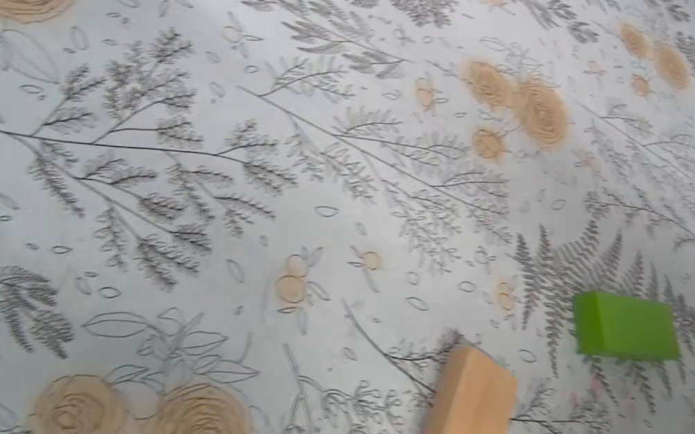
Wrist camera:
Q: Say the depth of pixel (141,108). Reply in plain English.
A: The distance from the camera to pixel (141,108) comes out to 0.182 metres.
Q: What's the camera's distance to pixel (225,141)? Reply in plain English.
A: The distance between the lens and pixel (225,141) is 0.196 metres.
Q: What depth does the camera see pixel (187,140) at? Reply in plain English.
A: In this image, the depth of pixel (187,140) is roughly 0.187 metres.
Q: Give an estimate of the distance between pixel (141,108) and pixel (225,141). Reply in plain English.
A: Going straight from pixel (141,108) to pixel (225,141) covers 0.035 metres.
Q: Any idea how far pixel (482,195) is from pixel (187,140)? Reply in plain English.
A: A string stretched from pixel (482,195) to pixel (187,140) would measure 0.156 metres.
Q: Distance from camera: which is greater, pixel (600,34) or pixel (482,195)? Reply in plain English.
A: Comparing pixel (600,34) with pixel (482,195), the object at greater depth is pixel (600,34).
